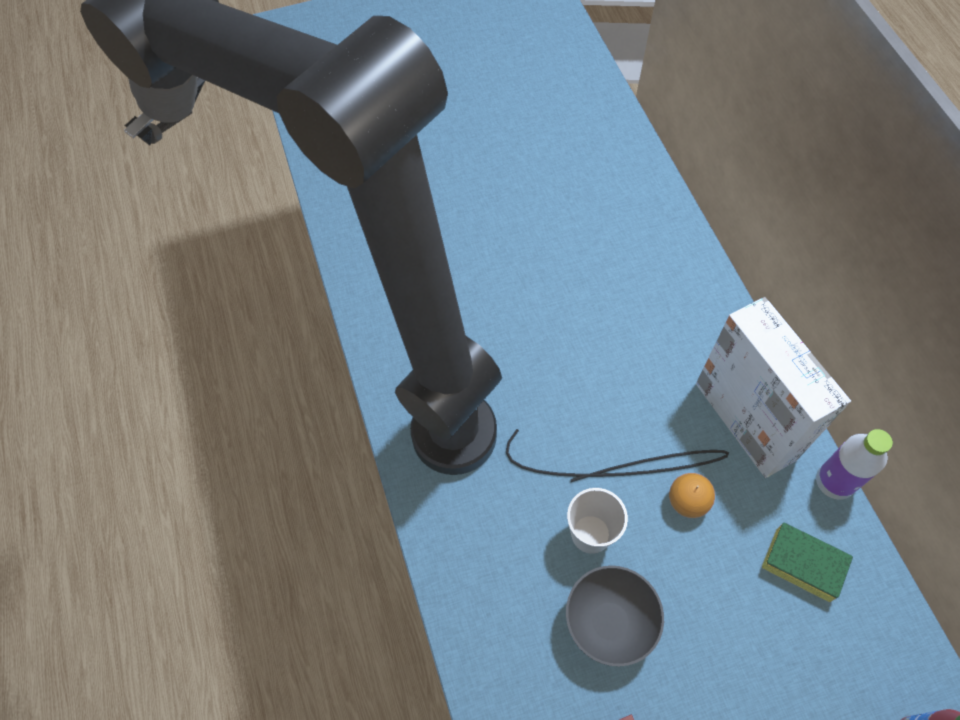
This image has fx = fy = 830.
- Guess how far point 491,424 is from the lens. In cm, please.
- 117.6 cm
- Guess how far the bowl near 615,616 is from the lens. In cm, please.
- 108.1 cm
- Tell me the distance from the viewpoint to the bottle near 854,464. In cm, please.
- 106.2 cm
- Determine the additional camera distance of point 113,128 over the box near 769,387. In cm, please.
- 157.1 cm
